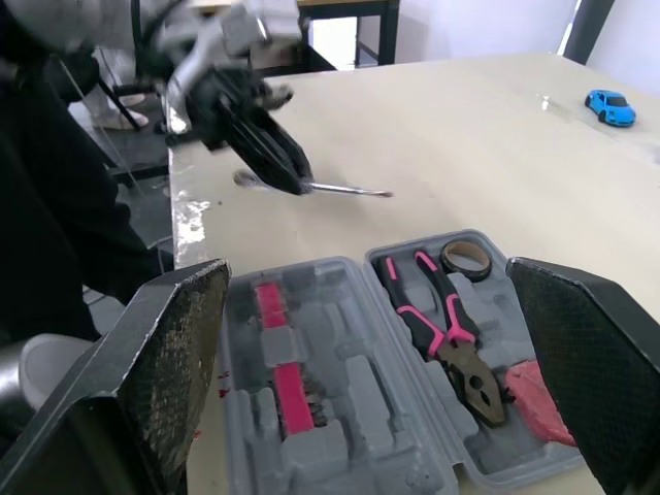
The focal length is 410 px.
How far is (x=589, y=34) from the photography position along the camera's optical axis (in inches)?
31.62

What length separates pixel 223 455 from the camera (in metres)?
0.245

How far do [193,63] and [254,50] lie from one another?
47mm

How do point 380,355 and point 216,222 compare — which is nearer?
point 380,355

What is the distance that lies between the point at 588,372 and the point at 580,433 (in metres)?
0.013

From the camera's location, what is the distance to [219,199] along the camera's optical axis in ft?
1.499

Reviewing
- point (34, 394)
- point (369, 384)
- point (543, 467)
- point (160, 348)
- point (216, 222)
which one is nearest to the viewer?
point (160, 348)

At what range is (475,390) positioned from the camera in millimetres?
254

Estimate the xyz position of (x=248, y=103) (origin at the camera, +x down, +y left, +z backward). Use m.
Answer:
(-0.105, 0.061, -0.291)

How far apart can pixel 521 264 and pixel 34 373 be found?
0.413m

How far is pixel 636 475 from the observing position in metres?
0.062

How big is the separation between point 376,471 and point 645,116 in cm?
69.9

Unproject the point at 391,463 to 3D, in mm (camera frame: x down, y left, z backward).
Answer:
(121, -34, -226)

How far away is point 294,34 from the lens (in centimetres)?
27.0

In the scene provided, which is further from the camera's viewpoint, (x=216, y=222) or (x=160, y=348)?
(x=216, y=222)

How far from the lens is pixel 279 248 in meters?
0.392

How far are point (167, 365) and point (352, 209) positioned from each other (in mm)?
377

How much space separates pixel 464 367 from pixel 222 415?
0.162 m

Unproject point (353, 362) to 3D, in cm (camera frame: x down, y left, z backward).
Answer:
(7.7, -1.5, -27.4)

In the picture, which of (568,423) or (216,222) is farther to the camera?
(216,222)

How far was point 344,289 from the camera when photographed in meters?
0.332

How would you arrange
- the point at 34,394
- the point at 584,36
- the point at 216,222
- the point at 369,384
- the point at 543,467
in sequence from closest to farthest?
the point at 543,467
the point at 369,384
the point at 34,394
the point at 216,222
the point at 584,36

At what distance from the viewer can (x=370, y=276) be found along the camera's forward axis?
325mm
